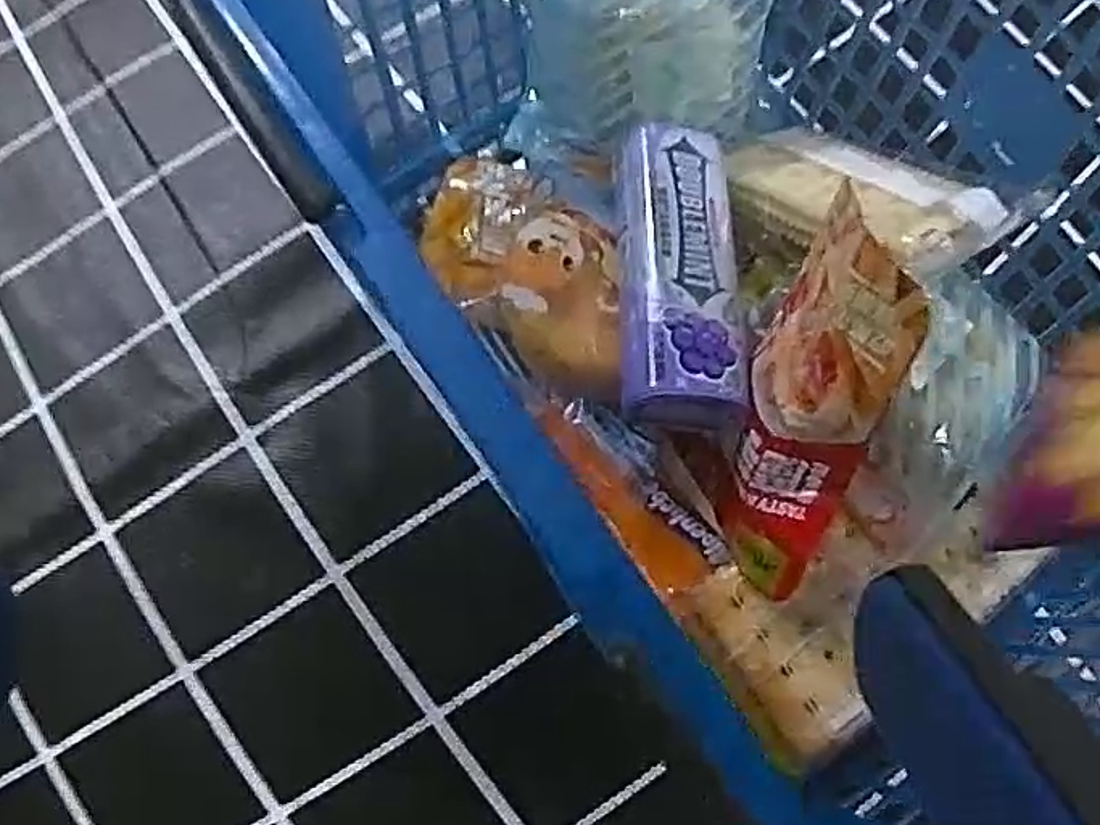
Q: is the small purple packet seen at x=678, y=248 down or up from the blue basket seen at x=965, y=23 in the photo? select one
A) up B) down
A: B
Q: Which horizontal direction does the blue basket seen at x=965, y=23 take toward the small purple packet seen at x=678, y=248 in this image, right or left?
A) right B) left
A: B
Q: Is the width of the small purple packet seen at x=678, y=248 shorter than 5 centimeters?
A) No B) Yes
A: B
